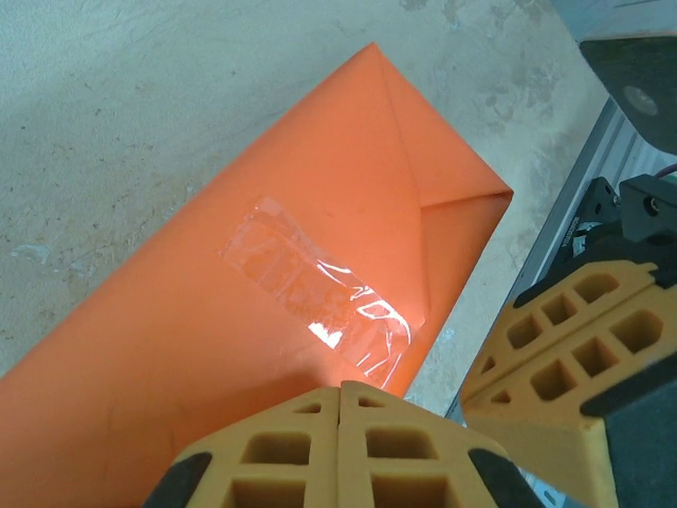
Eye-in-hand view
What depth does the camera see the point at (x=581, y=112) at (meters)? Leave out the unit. 0.469
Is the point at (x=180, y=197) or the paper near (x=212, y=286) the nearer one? paper near (x=212, y=286)
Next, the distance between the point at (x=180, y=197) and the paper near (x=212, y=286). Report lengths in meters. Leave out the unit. 0.169
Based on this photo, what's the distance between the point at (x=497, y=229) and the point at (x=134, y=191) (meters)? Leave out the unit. 0.290
